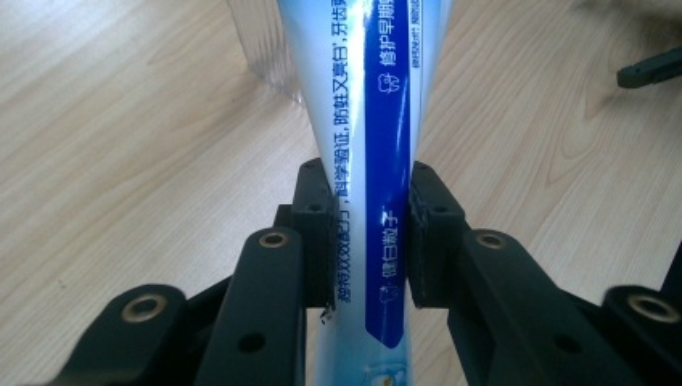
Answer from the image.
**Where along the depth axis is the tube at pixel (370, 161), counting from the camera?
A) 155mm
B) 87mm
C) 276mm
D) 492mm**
B

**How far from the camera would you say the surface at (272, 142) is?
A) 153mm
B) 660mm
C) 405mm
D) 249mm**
D

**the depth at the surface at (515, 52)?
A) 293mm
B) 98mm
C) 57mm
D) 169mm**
A

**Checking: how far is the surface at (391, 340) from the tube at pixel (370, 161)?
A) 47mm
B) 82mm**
A

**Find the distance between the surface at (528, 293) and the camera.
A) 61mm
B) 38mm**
A

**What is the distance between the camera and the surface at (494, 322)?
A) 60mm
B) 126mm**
A

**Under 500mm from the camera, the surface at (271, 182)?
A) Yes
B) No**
A

